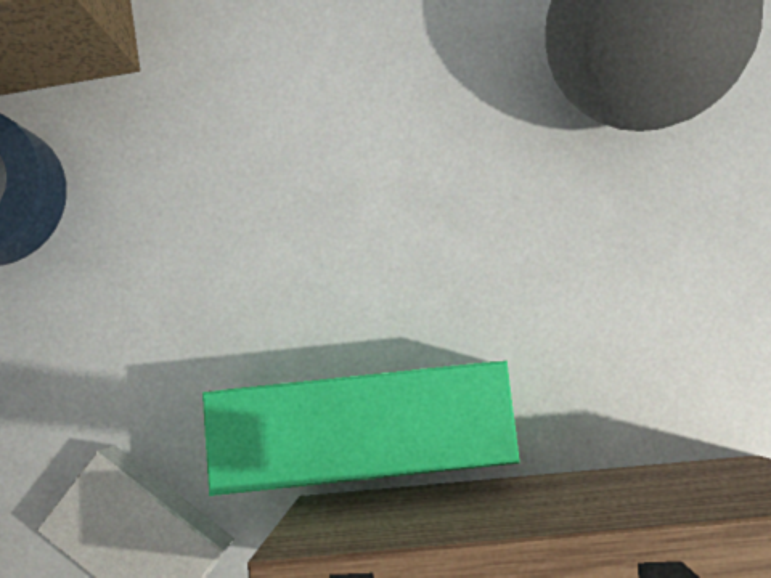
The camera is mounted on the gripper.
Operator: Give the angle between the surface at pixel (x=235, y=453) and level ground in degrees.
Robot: 0 degrees
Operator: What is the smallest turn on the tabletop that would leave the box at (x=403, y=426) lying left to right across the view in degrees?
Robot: 6 degrees
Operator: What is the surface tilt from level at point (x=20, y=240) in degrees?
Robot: 89 degrees
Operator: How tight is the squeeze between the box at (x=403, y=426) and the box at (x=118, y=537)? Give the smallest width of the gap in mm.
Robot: 18 mm
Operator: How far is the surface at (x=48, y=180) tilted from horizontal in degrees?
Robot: 90 degrees
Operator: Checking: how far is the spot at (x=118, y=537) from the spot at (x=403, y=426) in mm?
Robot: 103 mm
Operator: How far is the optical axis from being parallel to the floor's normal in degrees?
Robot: 7 degrees
